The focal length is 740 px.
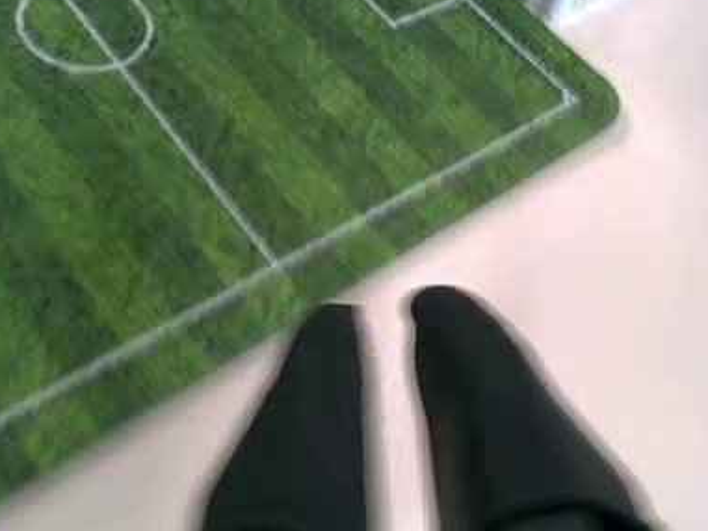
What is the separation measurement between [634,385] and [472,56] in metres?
0.104

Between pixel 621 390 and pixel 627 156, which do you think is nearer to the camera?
pixel 621 390

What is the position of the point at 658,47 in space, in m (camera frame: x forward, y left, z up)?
(0.236, -0.098, 0.071)

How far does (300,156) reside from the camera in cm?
18.4

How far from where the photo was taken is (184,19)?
0.203 m

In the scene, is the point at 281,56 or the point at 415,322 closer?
the point at 415,322

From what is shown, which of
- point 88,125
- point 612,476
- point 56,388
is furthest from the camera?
point 88,125

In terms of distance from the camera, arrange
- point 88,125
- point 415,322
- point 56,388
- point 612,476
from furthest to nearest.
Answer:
point 88,125
point 56,388
point 415,322
point 612,476

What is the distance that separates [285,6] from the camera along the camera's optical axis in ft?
0.697

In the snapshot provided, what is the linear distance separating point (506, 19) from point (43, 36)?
0.439 ft

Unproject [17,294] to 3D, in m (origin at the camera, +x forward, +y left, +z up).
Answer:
(0.152, 0.070, -0.006)

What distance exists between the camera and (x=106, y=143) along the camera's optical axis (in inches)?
6.92

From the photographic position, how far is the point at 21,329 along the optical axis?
148mm

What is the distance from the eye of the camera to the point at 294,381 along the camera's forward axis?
7.6cm

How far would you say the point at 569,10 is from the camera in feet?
0.755

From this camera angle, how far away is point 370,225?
176 mm

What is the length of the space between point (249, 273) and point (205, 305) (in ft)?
0.041

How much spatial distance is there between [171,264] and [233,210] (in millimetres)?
20

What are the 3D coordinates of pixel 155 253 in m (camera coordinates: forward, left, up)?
(0.162, 0.044, 0.003)

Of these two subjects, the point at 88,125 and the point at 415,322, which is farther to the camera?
the point at 88,125

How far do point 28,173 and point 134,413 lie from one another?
64mm

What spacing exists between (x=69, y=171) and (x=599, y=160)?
138 millimetres

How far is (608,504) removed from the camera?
0.065m
